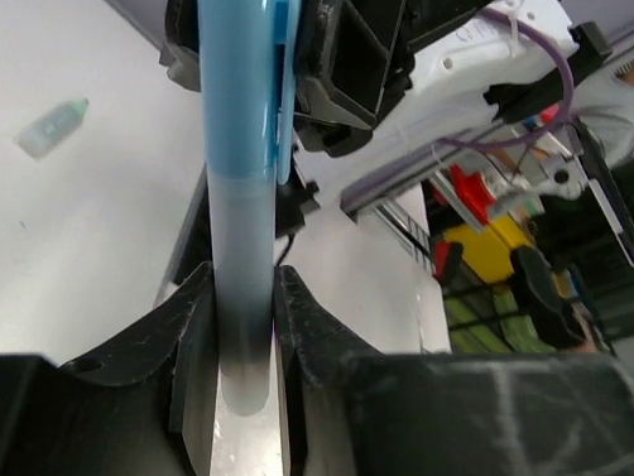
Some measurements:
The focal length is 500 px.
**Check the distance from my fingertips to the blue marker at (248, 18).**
Close to 0.083 m.

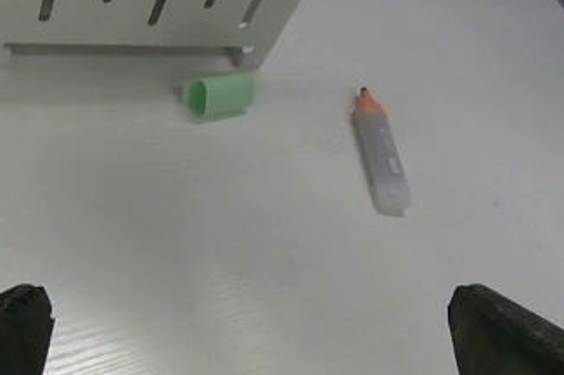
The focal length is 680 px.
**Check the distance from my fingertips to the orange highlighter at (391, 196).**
Close to 0.299 m.

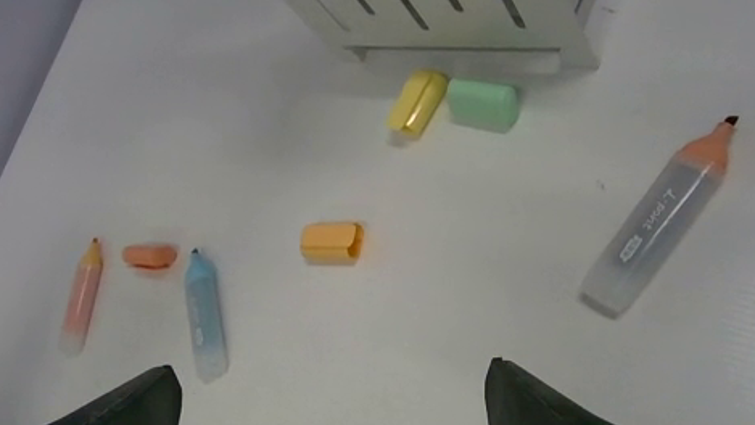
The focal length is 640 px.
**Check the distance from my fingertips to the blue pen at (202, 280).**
Close to 0.320 m.

